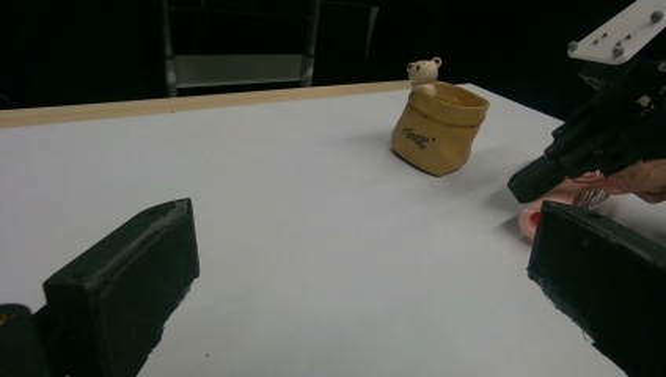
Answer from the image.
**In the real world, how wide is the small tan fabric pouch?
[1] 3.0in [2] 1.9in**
[1] 3.0in

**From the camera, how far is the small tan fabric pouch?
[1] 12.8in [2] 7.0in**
[1] 12.8in

